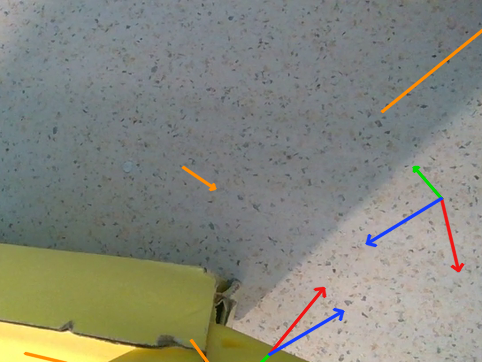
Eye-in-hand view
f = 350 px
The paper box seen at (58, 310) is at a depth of 3 inches.
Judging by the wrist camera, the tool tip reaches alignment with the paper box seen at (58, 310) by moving up.
